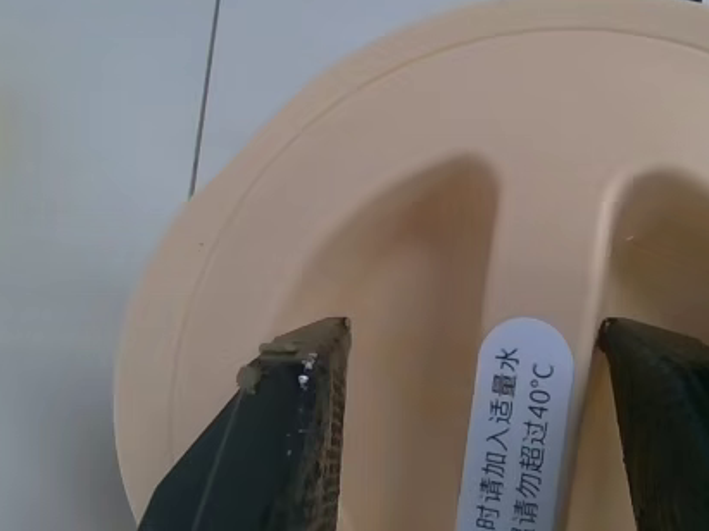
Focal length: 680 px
the spot at <326, 85> range from camera (inches) ... 5
depth to the spot at <166, 393> (inches) ... 5
the spot at <237, 324> depth estimate (inches) ... 4
